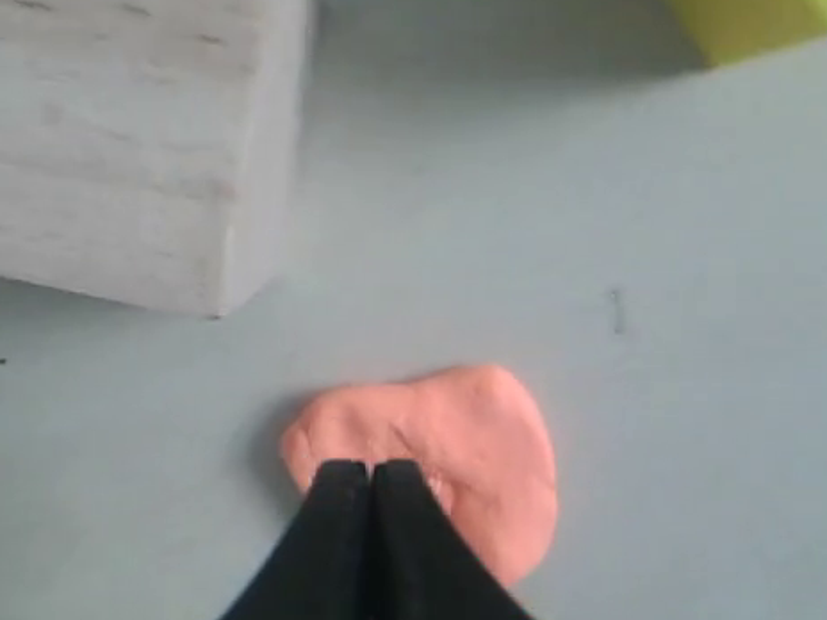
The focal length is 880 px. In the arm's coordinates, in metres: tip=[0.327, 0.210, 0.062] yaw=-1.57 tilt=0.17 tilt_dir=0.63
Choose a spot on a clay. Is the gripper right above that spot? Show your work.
Clay: at (469, 423)
Spot straight below the gripper: (401, 337)
Gap right in the picture ≈ 0.016 m
Gap up in the picture ≈ -0.017 m
Picture right, in the arm's axes = (cos(yaw), sin(yaw)) = (cos(-1.57), sin(-1.57)) = (0.001, -1.000)
Picture up, in the arm's axes = (-sin(yaw), cos(yaw)) = (1.000, 0.001)
Move = gap right × picture right + gap up × picture up = 0.016 × (0.001, -1.000) + (-0.017) × (1.000, 0.001) = (-0.017, -0.016) m
Target = tip + move = (0.327, 0.210) + (-0.017, -0.016) = (0.310, 0.194) m
Length of the move = √((-0.017)² + (-0.016)²) = 0.023 m
Lined up (within 0.02 m)? 0.023 ≥ 0.02, so no
